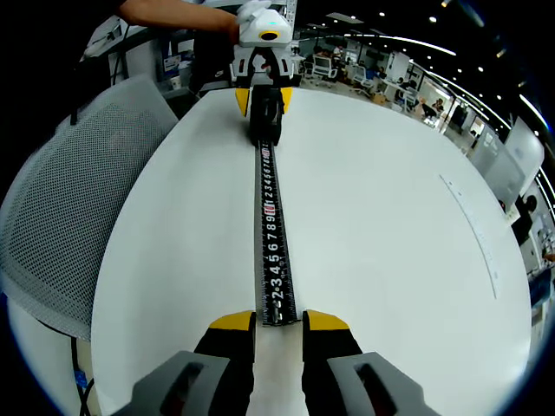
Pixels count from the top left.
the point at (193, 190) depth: 0.187 m
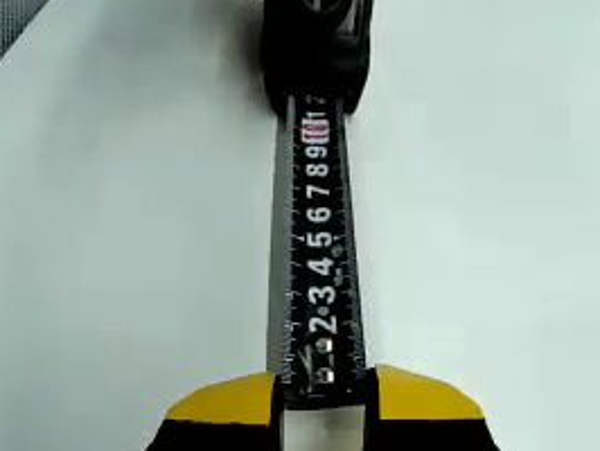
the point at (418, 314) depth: 0.151 m
